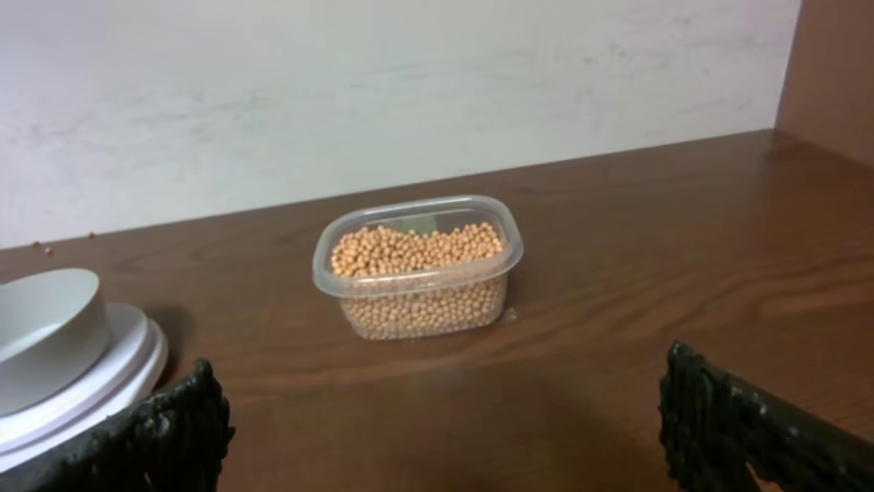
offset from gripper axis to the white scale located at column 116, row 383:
0.224 m left; 0.147 m down
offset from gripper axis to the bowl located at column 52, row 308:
0.308 m left; 0.123 m down
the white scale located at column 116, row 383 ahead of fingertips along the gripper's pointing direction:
0.167 m
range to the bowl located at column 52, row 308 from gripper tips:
0.401 m
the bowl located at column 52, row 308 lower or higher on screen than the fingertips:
Higher
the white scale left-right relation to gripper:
Left
